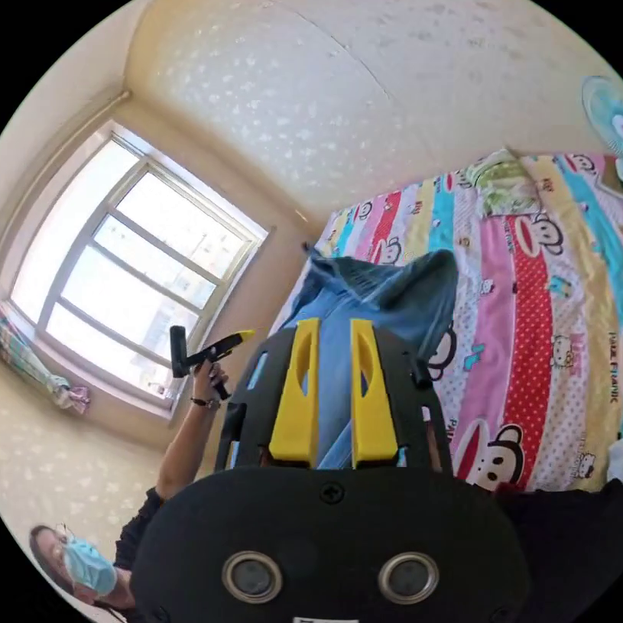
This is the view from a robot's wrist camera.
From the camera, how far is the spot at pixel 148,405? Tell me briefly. 1.28 meters or so.
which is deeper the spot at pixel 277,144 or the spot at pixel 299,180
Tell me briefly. The spot at pixel 299,180 is deeper.
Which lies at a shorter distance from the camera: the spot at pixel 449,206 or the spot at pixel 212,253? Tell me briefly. Looks like the spot at pixel 449,206.
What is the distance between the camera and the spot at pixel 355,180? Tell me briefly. It's 1.21 meters away.
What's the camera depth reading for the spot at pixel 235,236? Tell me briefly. That's 1.84 meters.
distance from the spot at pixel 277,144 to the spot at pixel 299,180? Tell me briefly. Estimated: 0.32 meters.
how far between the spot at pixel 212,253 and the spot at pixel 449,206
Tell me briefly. The distance is about 1.75 meters.
